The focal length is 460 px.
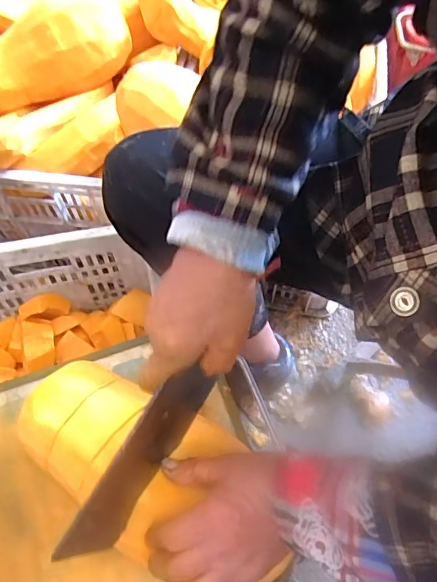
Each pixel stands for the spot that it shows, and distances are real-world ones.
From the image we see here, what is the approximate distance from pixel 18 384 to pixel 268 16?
465mm

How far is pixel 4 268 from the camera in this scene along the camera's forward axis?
2.306 feet

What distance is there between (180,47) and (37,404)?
667 mm

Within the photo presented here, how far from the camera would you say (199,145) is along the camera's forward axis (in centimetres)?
31.8

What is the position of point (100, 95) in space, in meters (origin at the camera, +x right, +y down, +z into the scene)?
(-0.206, -0.346, 0.808)

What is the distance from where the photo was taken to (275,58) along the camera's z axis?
28.4 centimetres

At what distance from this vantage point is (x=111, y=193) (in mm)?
463

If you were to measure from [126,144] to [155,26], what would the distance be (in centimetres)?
44.8

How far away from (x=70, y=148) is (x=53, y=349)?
0.326 metres

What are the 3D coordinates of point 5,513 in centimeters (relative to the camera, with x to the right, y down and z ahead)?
(-21.3, 22.3, 46.7)

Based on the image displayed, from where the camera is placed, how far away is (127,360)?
553 millimetres

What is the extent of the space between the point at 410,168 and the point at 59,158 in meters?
0.649

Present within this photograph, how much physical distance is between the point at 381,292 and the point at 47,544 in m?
0.407

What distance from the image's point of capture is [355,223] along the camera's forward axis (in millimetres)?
304

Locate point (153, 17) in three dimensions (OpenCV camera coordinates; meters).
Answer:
(-0.112, -0.478, 0.796)

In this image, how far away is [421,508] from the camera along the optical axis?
0.298 metres

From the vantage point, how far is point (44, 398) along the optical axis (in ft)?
1.505

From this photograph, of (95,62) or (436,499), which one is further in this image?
(95,62)

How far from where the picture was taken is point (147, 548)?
400 millimetres
